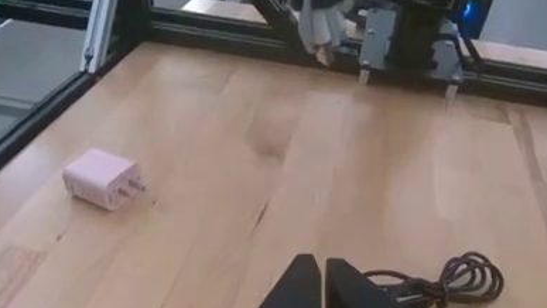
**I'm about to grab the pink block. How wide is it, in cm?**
roughly 6.1 centimetres

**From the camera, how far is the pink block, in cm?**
roughly 35.1 centimetres

